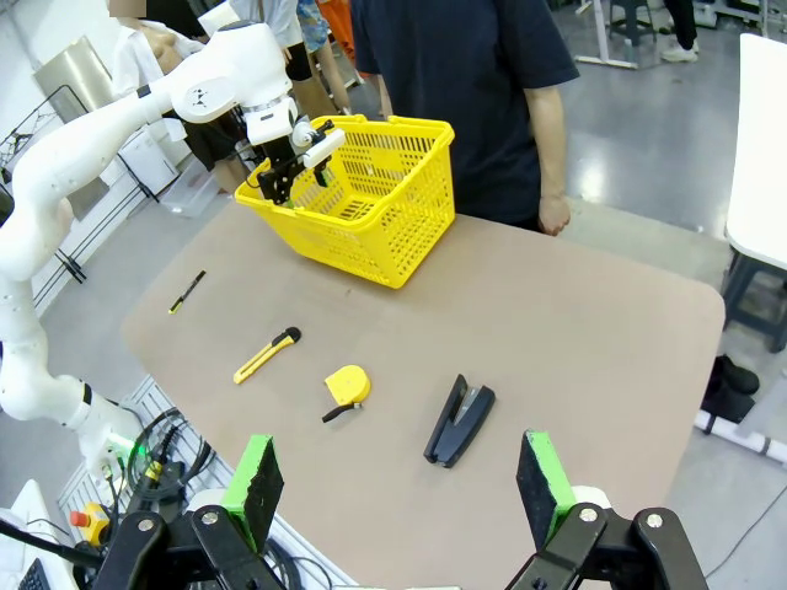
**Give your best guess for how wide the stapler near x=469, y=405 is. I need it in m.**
0.050 meters.

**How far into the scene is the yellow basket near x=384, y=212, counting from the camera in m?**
0.595 meters.

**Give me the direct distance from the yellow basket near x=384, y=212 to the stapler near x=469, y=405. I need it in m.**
0.282 meters.

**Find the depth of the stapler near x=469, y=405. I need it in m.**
0.569 meters.

